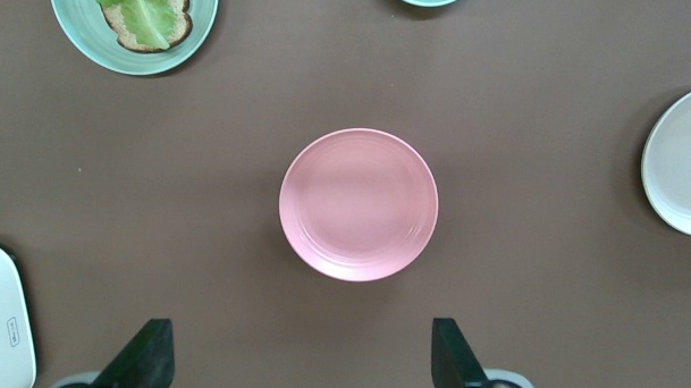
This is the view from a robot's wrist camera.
Is the pink plate at pixel column 359, row 204 sitting left or right of the fingertips?

right

How far away from the viewer does the pink plate at pixel column 359, row 204 sit? [centimetres]

57.0

